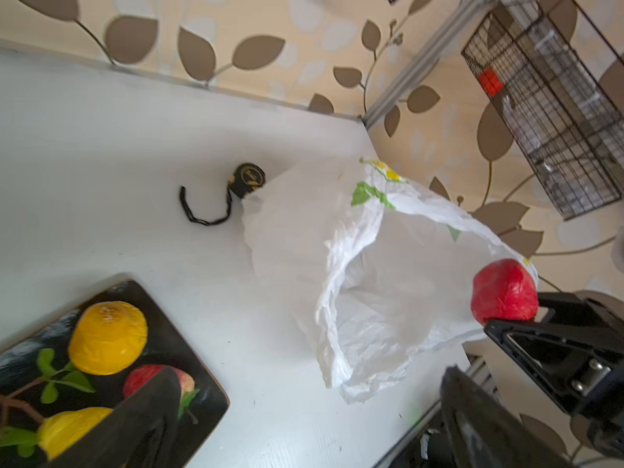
### Approaching the black tape measure to sweep it over to the large red strawberry at pixel column 504, row 291: come at it from the left or right, in camera terms?
left

### If a loop walks image rows from top to bottom, which of the large red strawberry at pixel column 504, row 291 or the black tape measure does it hit first?
the black tape measure

### If a sheet slid horizontally across the camera's lens and covered the large red strawberry at pixel column 504, row 291 before the black tape measure, which side did it come in from, right or left?
right

### Which is nearer to bumping into the bottom border of the picture: the large red strawberry at pixel column 504, row 291 or the black tape measure?
the large red strawberry

